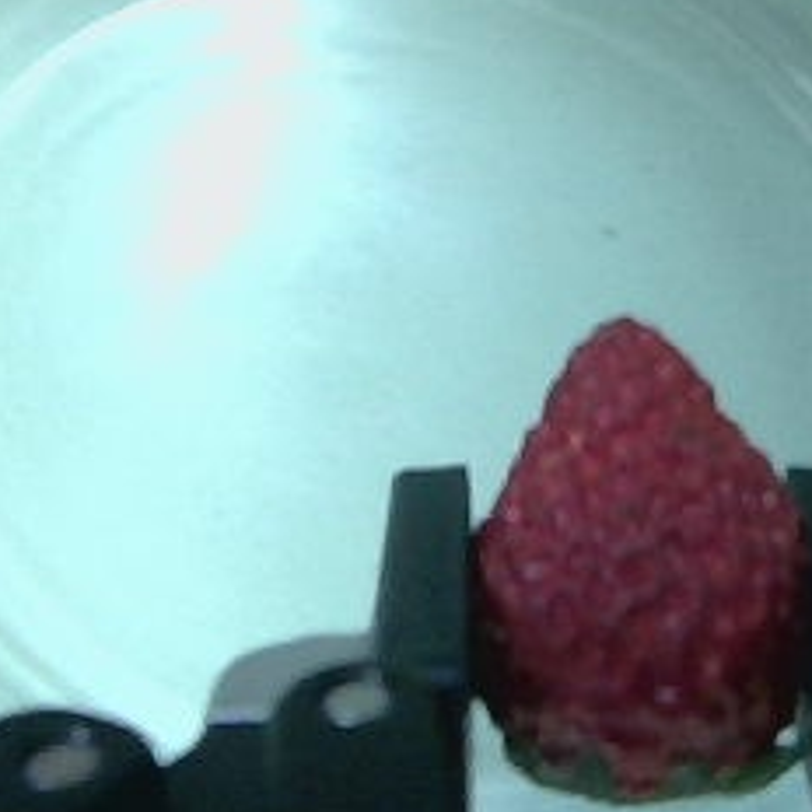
How wide is the strawberry at (638, 554), for grasping purposes (meters)? Tell me briefly.

Roughly 0.027 m.

What's the overall length of the strawberry at (638, 554) (meters)? Answer in a sentence.

I'd say 0.039 m.

Compare the depth of the plate at (173, 169) and the strawberry at (638, 554). Which is farther? Tell me briefly.

Looks like the plate.

